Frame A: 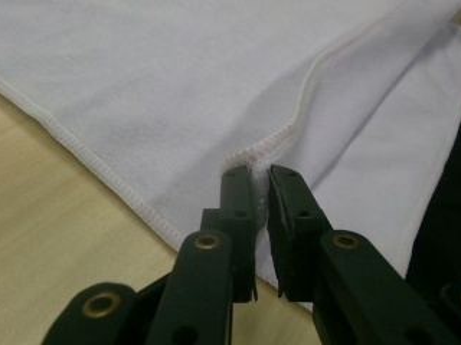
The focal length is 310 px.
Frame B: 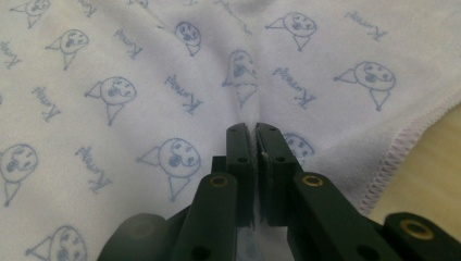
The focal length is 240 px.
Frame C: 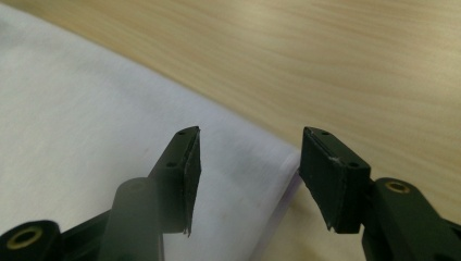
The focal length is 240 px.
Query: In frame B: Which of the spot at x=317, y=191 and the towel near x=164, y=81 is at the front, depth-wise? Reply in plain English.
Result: Closer: the spot at x=317, y=191
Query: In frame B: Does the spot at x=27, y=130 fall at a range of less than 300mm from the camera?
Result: Yes
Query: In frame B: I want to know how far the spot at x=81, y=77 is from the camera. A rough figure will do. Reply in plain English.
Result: Maybe 154mm.
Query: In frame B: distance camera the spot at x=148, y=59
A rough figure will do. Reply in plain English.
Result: Around 157mm.
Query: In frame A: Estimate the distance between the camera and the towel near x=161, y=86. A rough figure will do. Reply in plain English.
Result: Around 198mm.
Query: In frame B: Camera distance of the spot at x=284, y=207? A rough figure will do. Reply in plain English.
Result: Roughly 76mm from the viewpoint.
